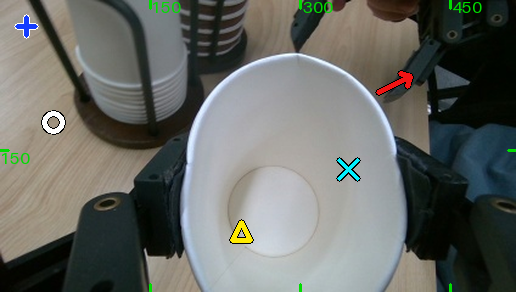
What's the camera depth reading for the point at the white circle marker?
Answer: 212 millimetres
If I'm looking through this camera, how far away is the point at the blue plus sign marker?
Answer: 255 millimetres
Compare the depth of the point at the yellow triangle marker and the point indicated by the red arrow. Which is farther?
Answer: the point indicated by the red arrow
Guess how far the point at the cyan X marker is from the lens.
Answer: 98 millimetres
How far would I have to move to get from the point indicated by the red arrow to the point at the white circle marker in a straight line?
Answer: 263 millimetres
